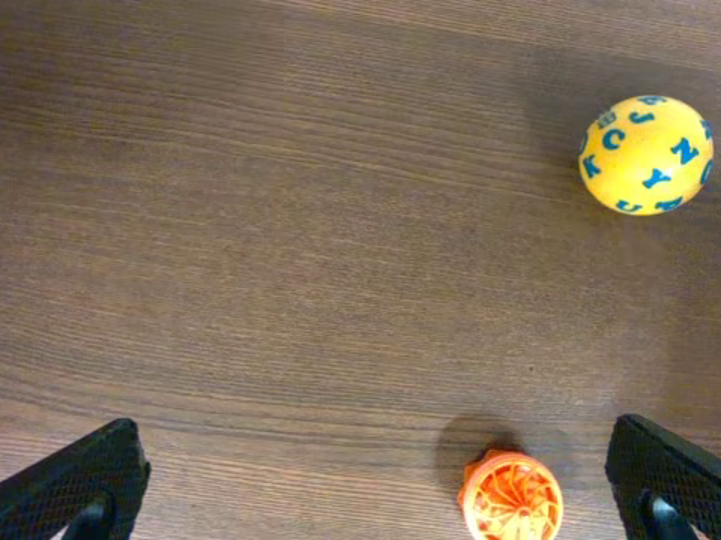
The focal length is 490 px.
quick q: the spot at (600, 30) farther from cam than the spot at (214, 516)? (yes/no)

Yes

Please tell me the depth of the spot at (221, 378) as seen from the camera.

281 mm or so.

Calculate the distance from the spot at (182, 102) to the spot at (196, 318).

Straight line: 134 mm.

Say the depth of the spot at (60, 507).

It's 73 mm away.

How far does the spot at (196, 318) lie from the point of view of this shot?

The depth is 286 mm.

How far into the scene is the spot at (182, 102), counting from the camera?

Roughly 306 mm.

